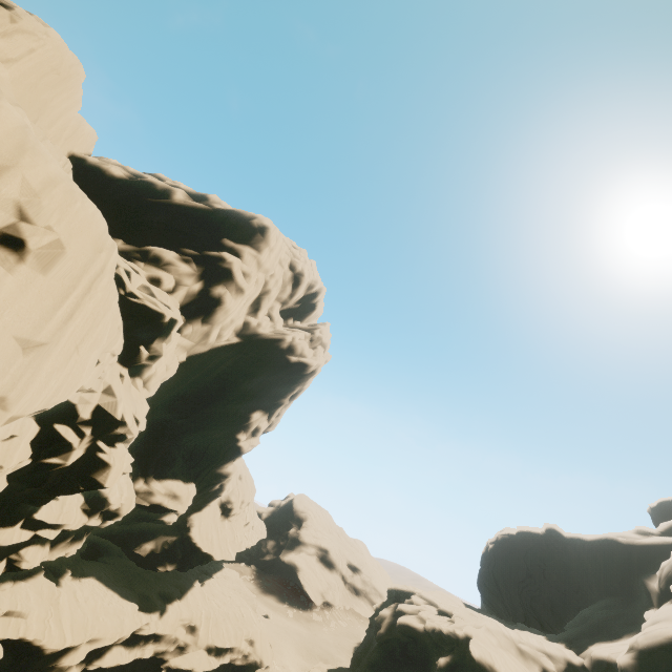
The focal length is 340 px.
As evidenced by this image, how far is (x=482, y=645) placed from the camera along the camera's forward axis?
2491cm

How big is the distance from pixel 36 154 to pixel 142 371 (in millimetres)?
13353

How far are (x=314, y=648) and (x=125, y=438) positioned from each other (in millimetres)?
66288

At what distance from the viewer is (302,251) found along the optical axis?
3912cm

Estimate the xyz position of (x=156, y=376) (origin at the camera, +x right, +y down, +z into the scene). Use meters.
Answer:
(-11.95, 2.70, 22.42)

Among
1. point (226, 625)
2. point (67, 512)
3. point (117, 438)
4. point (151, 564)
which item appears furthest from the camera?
point (226, 625)

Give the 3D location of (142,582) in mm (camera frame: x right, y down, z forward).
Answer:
(-21027, 26725, 36469)

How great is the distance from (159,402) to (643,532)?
179ft

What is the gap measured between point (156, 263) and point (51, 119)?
10822 mm

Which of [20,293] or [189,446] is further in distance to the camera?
[189,446]

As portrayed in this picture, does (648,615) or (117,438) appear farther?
(648,615)

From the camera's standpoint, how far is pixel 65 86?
2033 cm

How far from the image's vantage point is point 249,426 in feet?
128

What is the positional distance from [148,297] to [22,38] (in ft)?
41.8

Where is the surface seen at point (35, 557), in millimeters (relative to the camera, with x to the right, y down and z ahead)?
(-18214, 13382, 20344)

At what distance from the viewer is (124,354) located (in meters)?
18.8

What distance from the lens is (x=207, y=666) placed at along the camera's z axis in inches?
1359

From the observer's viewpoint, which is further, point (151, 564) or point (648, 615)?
point (151, 564)

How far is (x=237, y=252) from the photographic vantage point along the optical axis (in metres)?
28.2

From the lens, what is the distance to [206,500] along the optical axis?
41344mm

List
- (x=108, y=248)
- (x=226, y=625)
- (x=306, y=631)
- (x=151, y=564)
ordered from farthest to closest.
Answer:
1. (x=306, y=631)
2. (x=226, y=625)
3. (x=151, y=564)
4. (x=108, y=248)

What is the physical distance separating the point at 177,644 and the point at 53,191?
44.3 m

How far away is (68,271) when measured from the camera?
34.8ft
